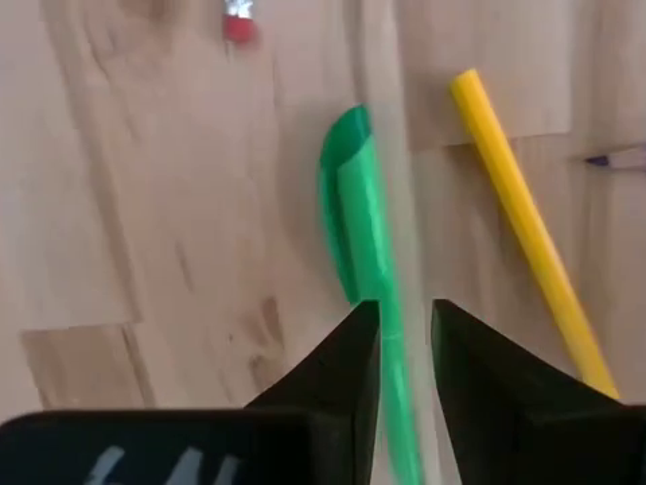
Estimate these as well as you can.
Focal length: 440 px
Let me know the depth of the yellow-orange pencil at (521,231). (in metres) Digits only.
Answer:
0.114
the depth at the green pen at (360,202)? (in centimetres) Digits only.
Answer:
11.6
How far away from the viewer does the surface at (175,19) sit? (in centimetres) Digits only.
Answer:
12.2
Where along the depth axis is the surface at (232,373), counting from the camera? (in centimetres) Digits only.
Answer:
14.2
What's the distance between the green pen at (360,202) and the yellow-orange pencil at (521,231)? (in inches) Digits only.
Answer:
1.8
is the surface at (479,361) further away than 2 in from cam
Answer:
yes
